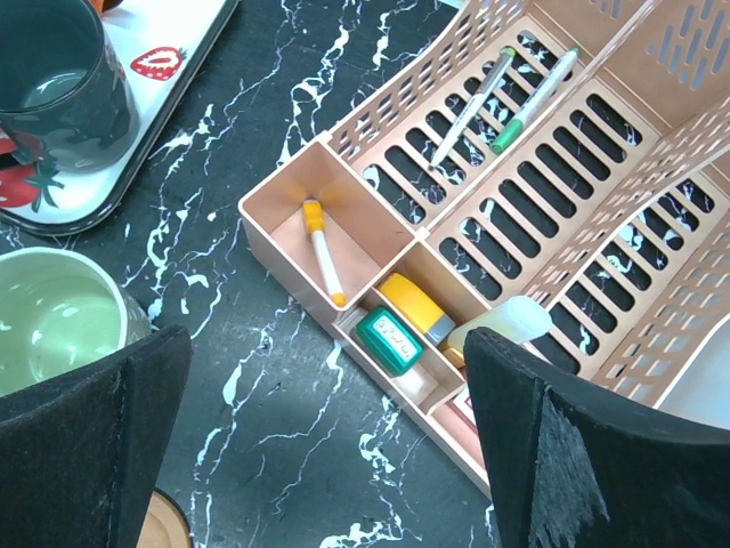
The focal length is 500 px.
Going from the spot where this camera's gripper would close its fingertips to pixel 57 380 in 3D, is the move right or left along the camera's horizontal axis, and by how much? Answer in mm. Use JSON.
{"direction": "left", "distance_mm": 50}

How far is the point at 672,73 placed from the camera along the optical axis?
38.2 centimetres

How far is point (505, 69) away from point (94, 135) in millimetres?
313

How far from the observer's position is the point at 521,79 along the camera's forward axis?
1.367 ft

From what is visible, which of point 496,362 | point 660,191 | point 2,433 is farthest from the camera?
point 660,191

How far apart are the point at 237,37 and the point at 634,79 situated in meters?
0.323

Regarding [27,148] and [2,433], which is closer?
[2,433]

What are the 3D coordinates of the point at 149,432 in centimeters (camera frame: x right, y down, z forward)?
(-5.2, 3.8, 11.7)

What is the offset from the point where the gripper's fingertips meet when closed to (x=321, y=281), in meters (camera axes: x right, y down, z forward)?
(-0.019, -0.014, 0.201)

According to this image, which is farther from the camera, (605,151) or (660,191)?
(605,151)

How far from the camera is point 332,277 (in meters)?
0.289

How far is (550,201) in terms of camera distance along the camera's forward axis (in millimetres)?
399

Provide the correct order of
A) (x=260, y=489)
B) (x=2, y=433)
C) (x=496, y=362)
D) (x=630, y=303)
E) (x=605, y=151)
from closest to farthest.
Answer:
(x=2, y=433) → (x=496, y=362) → (x=260, y=489) → (x=630, y=303) → (x=605, y=151)

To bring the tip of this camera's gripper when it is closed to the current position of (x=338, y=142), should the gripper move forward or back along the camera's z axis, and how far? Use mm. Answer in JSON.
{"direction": "forward", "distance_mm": 160}

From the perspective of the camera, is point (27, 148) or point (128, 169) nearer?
point (27, 148)

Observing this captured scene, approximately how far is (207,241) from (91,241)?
79mm

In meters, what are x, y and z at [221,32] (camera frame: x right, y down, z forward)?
(-0.115, -0.194, 0.393)

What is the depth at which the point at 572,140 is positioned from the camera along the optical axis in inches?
16.35

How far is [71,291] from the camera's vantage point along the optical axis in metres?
0.301

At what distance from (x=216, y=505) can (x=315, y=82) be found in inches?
12.48

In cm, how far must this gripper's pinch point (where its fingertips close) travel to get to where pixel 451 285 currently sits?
15.3

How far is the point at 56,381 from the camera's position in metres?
0.096

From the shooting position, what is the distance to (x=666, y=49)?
372mm

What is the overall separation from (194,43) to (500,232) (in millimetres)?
277

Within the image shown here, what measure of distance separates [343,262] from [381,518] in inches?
6.92

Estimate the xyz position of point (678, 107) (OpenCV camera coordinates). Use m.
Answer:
(0.247, -0.131, 0.397)

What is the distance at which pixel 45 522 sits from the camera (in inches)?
3.00
